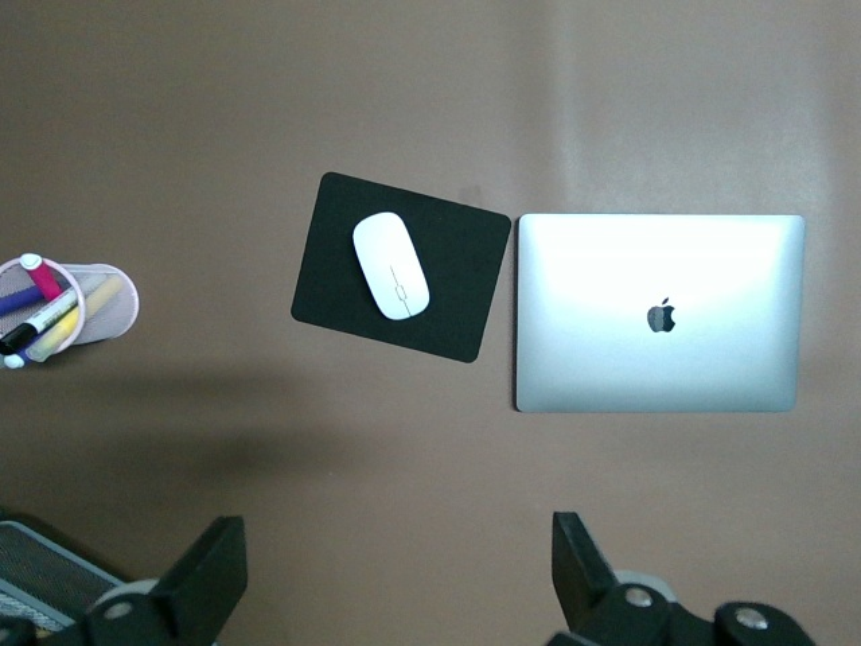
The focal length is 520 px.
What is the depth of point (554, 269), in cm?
54.6
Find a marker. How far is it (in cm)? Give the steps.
Pixel: (31, 261)
Edge pixels: (25, 253), (56, 296)
Apparent size = sqrt((56 - 25)^2 + (296 - 253)^2) = 53 px
Real size: about 4.7 cm
Depth = focal length * real size / apparent size = 520 * 4.7 / 53 = 46.1 cm
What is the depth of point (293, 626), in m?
0.588
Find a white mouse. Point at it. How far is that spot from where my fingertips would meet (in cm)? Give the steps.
Where the fingertips would meet: at (402, 525), depth: about 16.4 cm
White mouse: at (390, 263), depth: about 53.0 cm
Ahead = object depth - fingertip depth = 53.0 - 16.4 = 36.6 cm
Right of the fingertips: about -3.4 cm
Down from the fingertips: about -12.9 cm
Total distance = sqrt(ahead^2 + right^2 + down^2) = sqrt(36.6^2 + (-3.4)^2 + (-12.9)^2) = 39.0 cm
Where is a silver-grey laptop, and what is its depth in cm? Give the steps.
Pixel: (650, 312)
Edge pixels: (518, 312), (799, 312)
Apparent size = 799 - 518 = 281 px
Real size: about 30.0 cm
Depth = focal length * real size / apparent size = 520 * 30.0 / 281 = 55.5 cm
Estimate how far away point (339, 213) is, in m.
0.549
